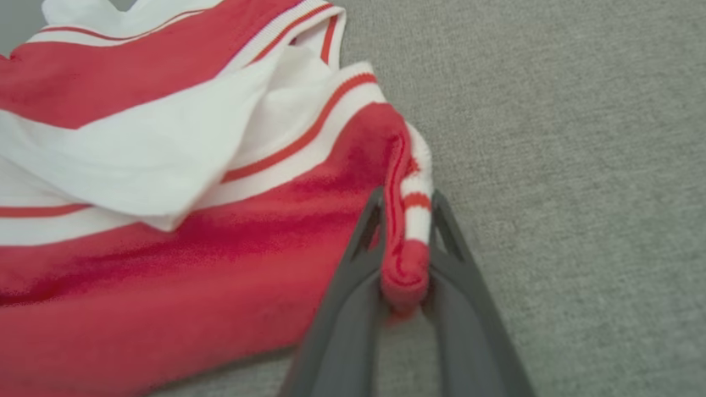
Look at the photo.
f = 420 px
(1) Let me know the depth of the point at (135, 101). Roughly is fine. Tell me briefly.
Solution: Along the camera's viewing axis, the point at (135, 101) is 17 centimetres out.
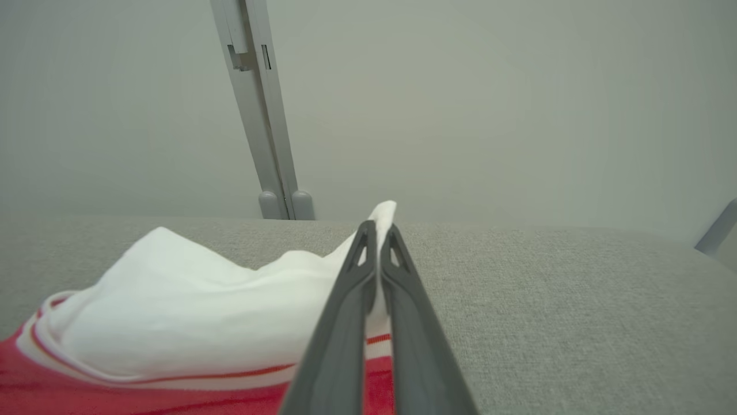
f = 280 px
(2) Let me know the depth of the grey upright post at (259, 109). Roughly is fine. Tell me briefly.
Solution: Along the camera's viewing axis, the grey upright post at (259, 109) is 49 centimetres out.
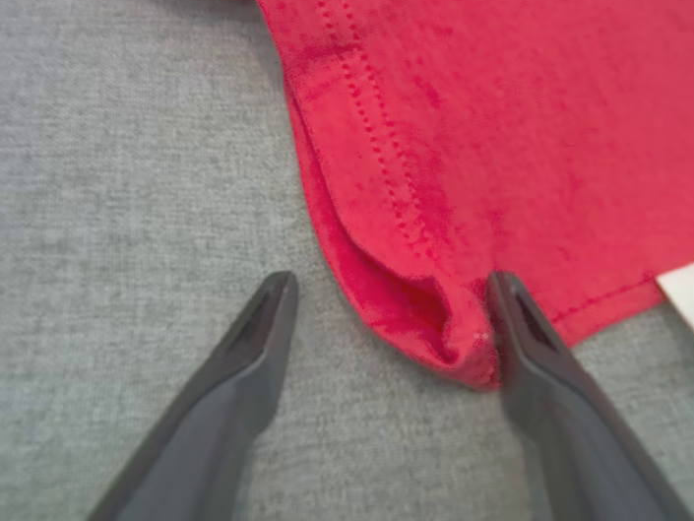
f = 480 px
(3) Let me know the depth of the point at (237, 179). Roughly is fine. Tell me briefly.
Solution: Along the camera's viewing axis, the point at (237, 179) is 10 centimetres out.
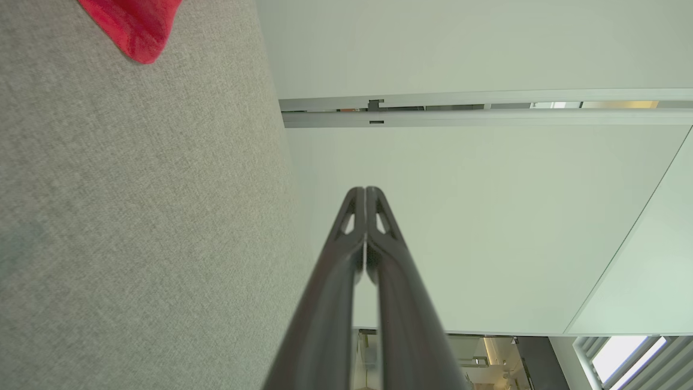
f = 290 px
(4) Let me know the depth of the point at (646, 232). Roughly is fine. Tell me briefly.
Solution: Along the camera's viewing axis, the point at (646, 232) is 78 centimetres out.
